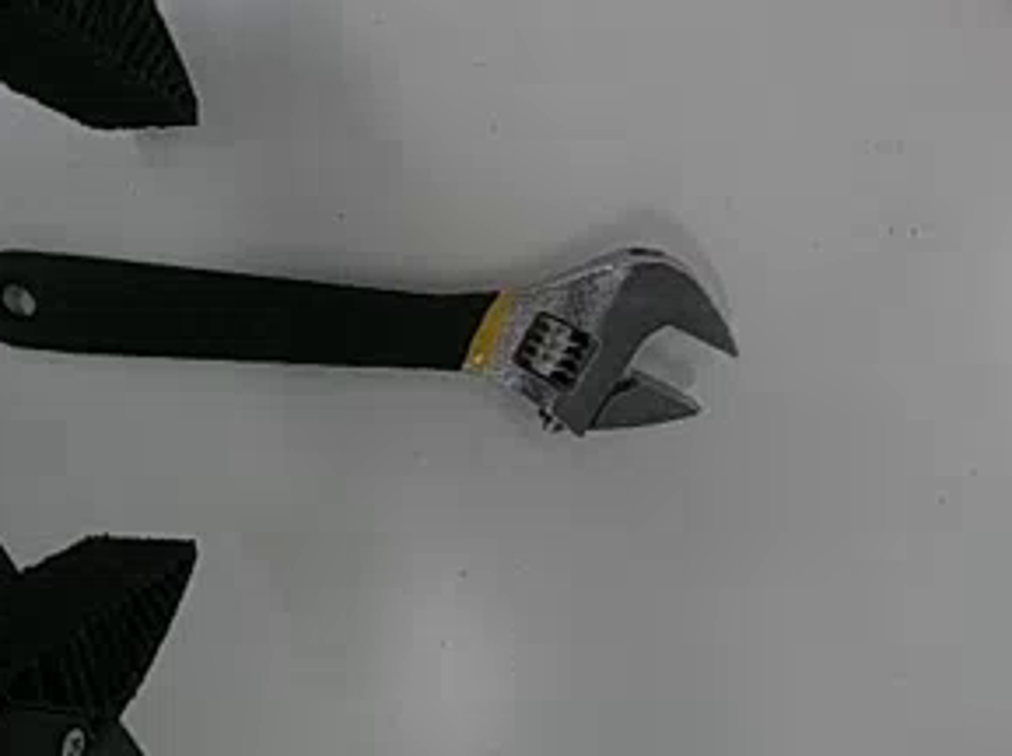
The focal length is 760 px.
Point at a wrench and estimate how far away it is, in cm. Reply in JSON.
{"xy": [548, 337], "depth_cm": 19.0}
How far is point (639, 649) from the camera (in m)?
0.231
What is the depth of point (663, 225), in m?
0.192
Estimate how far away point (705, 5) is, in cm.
17.7
